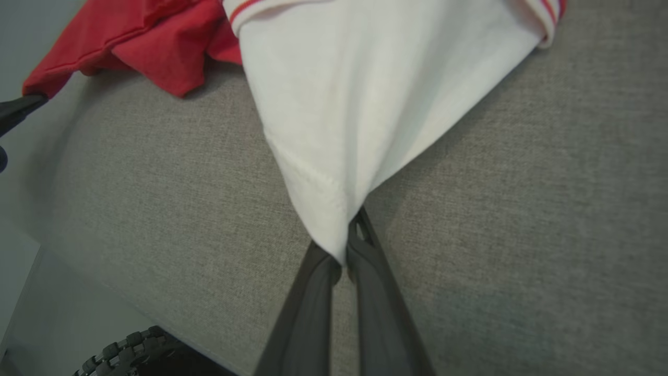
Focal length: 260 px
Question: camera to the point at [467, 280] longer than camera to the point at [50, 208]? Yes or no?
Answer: no

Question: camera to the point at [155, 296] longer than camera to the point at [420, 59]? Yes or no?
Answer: yes

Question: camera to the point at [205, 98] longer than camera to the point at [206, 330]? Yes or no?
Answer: yes

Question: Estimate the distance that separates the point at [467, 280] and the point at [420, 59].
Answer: 8.5 centimeters

